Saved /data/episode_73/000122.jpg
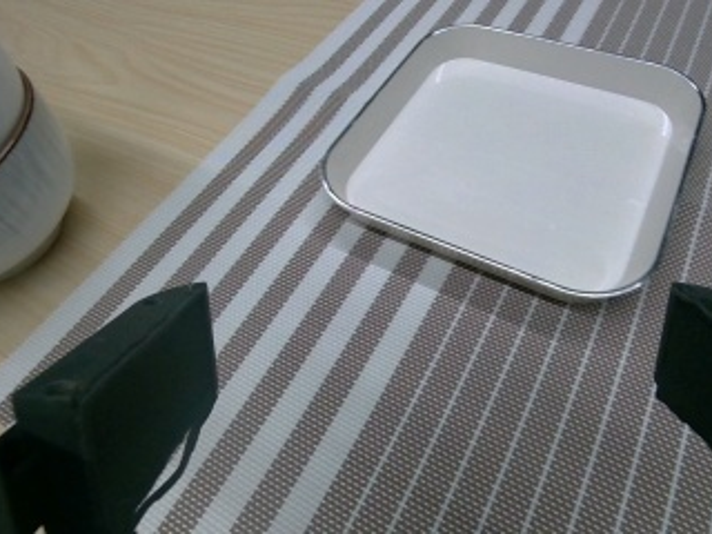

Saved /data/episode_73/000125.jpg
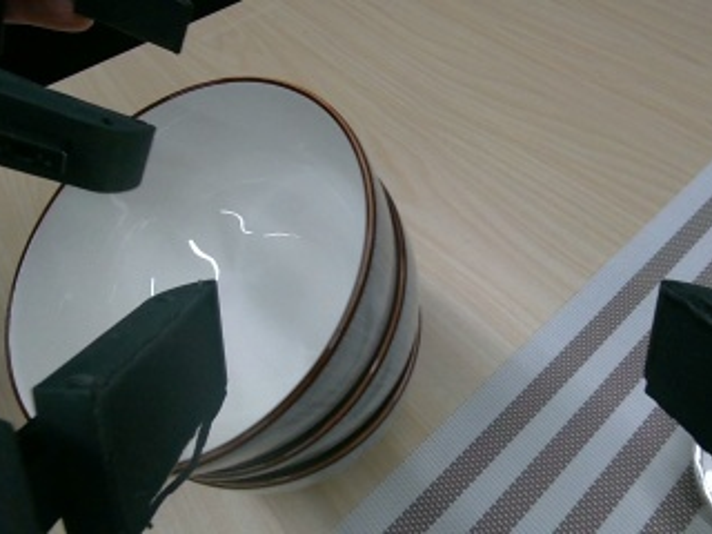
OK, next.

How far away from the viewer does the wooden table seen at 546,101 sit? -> approx. 33.0 cm
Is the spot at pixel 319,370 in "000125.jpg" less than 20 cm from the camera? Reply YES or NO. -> YES
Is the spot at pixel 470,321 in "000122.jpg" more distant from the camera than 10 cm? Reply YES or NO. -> YES
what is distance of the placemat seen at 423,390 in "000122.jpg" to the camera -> approx. 18.1 cm
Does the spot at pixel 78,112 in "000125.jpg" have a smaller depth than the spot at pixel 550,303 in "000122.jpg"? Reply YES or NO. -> YES
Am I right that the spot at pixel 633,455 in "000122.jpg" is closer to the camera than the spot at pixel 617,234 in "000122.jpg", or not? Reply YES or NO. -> YES
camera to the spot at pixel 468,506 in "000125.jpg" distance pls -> approx. 19.4 cm
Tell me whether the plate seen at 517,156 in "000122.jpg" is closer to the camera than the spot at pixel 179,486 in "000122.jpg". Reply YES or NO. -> NO
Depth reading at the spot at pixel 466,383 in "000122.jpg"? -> approx. 17.9 cm
